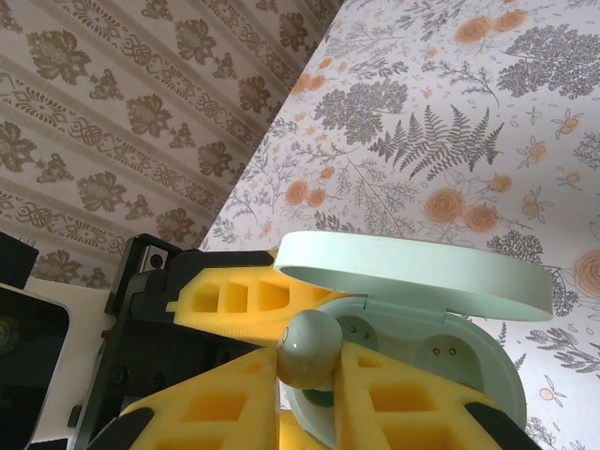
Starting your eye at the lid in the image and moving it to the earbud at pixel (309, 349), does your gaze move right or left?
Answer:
Left
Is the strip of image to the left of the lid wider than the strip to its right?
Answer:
Yes
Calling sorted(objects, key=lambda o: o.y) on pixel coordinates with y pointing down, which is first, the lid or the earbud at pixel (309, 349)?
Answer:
The lid
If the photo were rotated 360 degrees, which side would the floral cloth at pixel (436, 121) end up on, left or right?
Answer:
Right
